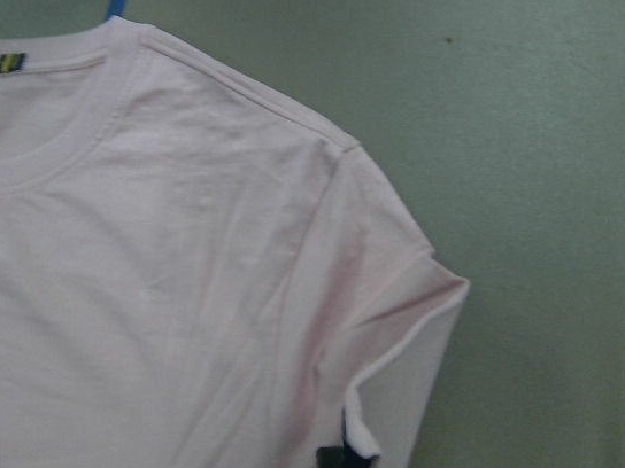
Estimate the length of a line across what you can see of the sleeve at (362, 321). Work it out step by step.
Real span ≈ 10.7 cm
Edge pixels: (319, 429), (407, 210)
Span in the image = √((407 - 319)² + (429 - 210)²) = 236 px
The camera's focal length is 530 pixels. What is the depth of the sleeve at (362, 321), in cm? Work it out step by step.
Distance = focal length · real span / span in the image = 530 · 10.7 / 236 = 24.0 cm
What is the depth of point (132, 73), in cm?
28.9
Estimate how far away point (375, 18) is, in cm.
28.3
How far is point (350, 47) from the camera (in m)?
0.280
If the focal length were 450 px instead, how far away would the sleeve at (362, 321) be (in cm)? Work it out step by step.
Distance = focal length · real span / span in the image = 450 · 10.7 / 236 = 20.4 cm
